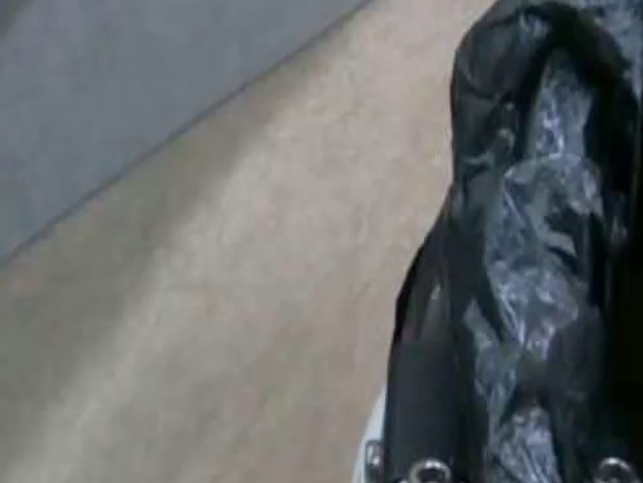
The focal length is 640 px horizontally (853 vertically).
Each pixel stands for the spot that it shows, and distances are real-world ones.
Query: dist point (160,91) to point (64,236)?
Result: Around 11.8 cm.
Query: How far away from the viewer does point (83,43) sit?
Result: 49.4 cm from the camera.
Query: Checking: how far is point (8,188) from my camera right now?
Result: I'd estimate 50.6 cm.
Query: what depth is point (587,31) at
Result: Maybe 12.1 cm.
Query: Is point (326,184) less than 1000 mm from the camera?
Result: Yes.
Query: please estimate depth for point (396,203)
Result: About 58.0 cm from the camera.
